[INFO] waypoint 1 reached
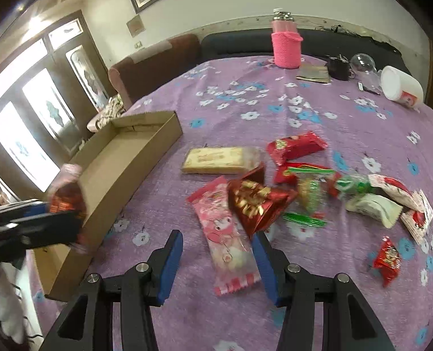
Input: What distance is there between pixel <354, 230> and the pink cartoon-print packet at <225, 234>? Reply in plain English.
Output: Roughly 11.5cm.
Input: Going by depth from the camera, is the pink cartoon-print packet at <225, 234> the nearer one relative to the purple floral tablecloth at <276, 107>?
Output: yes
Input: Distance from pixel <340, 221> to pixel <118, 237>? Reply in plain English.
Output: About 22.4cm apart.
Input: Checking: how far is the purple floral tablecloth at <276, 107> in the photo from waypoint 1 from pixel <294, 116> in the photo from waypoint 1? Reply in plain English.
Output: ~4.0cm
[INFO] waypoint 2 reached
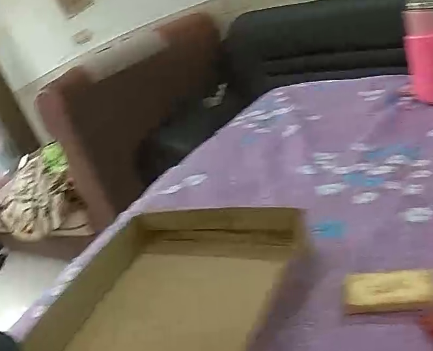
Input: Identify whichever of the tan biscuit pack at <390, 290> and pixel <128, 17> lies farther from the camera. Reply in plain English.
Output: Farther: pixel <128, 17>
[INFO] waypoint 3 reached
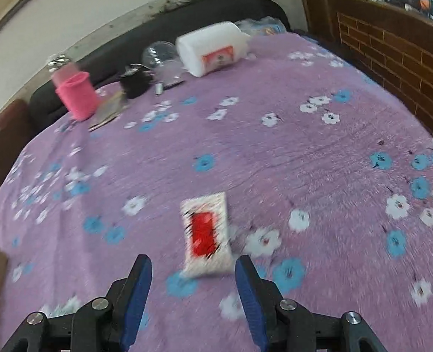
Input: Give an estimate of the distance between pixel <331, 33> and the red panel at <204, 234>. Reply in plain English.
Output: They're about 136.4cm apart.
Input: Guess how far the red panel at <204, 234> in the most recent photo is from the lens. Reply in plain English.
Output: The depth is 17.1cm.
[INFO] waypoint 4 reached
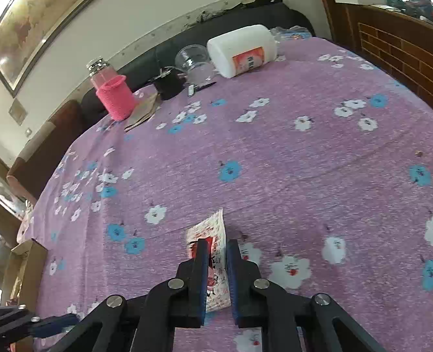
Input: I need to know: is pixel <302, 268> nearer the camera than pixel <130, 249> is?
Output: yes
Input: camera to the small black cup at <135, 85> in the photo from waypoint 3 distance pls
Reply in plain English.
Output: 43.2cm.
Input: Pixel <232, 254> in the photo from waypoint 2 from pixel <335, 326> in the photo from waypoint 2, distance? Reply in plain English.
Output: It's about 13.8cm.
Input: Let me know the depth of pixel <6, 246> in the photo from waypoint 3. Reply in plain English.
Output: I'd say 25.6cm.
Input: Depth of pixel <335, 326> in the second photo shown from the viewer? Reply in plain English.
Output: That's 26.4cm.
